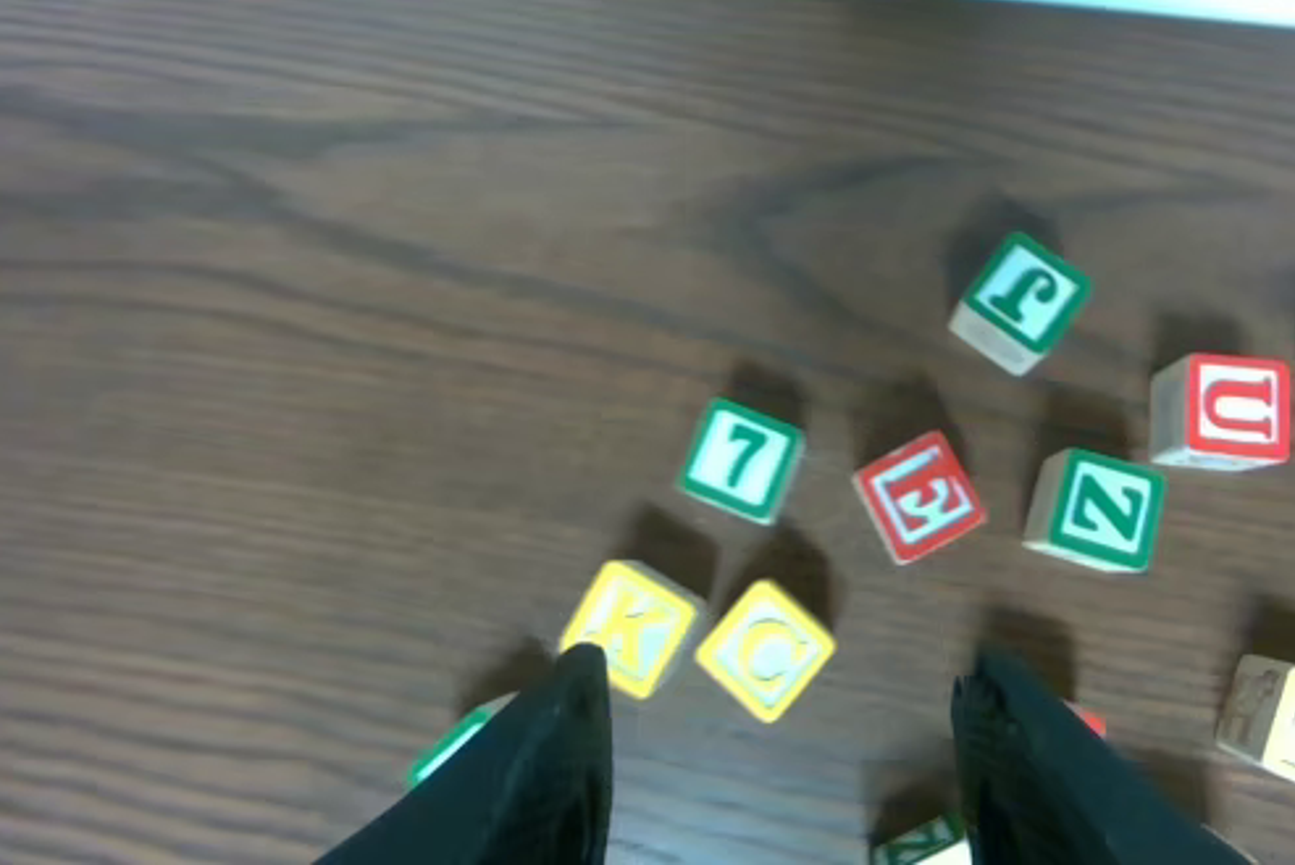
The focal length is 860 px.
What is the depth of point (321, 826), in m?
0.27
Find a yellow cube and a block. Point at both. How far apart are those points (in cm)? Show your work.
Yellow cube: at (765, 650), depth ≈ 24.4 cm
Block: at (1023, 301), depth ≈ 26.2 cm
Offset across the image ≈ 12.9 cm
Depth offset = 26.2 - 24.4 = 1.8 cm
Total distance = √(offset across the image² + depth offset²) = √(12.9² + 1.8²) = 13.0 cm
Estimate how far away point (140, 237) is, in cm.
31.6
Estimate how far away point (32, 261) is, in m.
0.32
